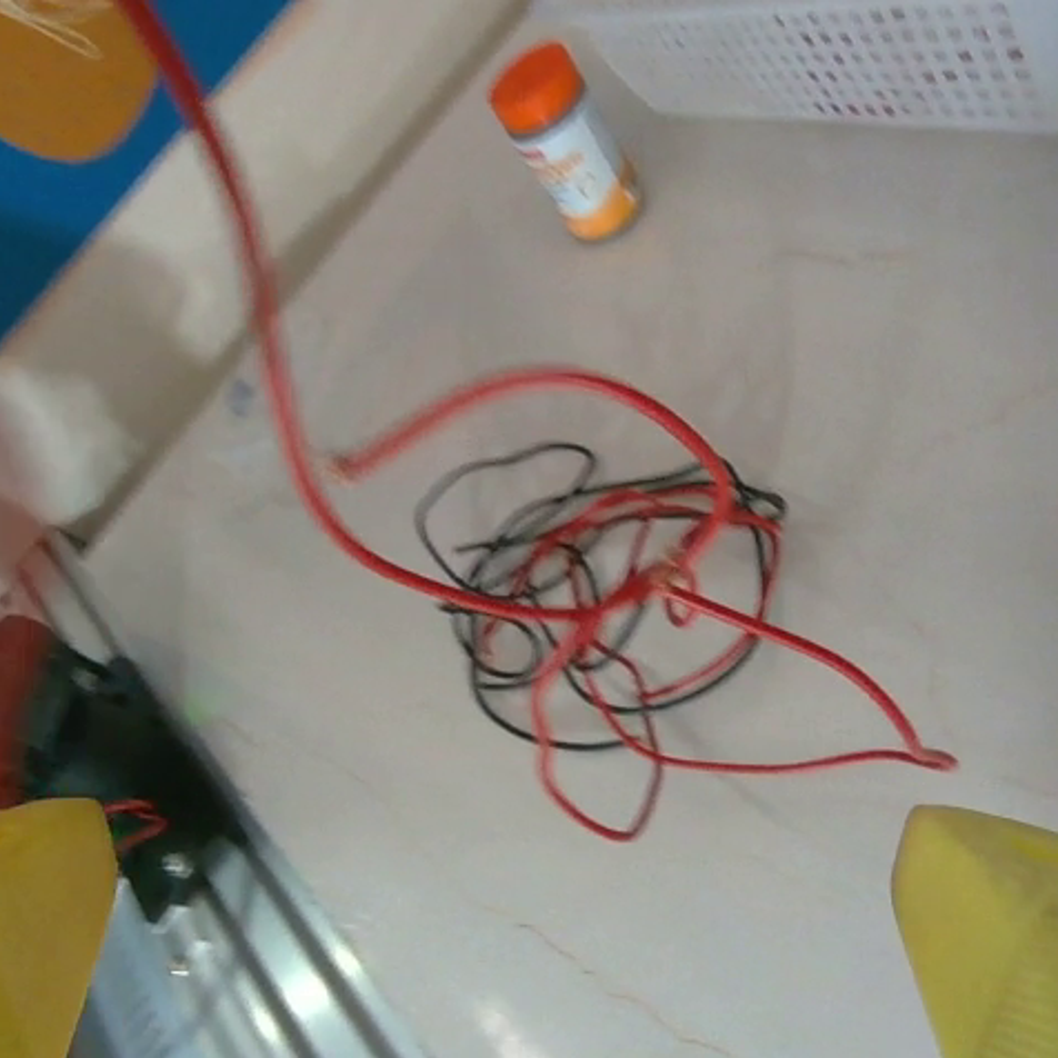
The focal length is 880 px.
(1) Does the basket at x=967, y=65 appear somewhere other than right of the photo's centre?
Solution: No.
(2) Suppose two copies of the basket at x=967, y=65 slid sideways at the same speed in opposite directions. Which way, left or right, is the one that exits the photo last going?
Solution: Left.
